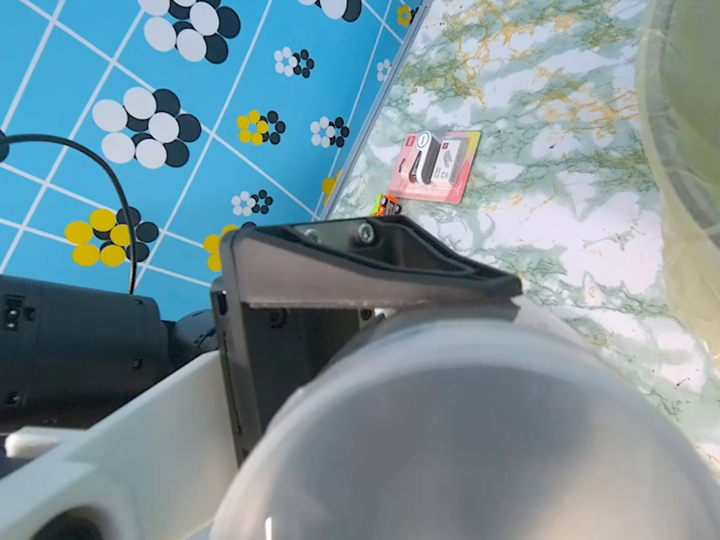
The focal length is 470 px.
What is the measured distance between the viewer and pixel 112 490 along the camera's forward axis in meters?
0.115

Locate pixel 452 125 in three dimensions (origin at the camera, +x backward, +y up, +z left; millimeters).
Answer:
(-637, 183, -130)

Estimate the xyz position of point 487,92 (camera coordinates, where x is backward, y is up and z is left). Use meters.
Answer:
(-0.613, 0.217, -0.172)

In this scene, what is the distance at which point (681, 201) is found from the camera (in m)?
0.170

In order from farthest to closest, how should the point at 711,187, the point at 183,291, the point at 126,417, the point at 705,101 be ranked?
1. the point at 183,291
2. the point at 705,101
3. the point at 711,187
4. the point at 126,417

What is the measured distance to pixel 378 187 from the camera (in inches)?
27.29

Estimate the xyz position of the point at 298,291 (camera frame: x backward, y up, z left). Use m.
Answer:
(-0.135, -0.006, 0.016)

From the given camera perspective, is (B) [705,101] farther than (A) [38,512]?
Yes

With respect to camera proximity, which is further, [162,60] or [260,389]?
[162,60]

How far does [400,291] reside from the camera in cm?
12.3

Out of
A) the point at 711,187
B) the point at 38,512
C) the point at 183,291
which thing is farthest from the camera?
the point at 183,291

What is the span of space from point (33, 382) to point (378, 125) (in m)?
0.633

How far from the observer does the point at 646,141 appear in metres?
0.190

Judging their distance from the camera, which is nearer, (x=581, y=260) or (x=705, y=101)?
(x=705, y=101)

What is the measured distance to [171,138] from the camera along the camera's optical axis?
2.328 feet

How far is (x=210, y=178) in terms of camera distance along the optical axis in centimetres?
75.6

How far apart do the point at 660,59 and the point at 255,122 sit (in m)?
0.650

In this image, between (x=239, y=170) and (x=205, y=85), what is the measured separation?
0.118 m

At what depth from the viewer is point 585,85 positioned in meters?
0.519

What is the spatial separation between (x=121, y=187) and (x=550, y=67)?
0.564 meters

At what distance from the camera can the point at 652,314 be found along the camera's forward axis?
1.315 ft

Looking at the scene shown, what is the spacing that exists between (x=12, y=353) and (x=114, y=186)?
1.819ft

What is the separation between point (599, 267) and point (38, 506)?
0.464 m
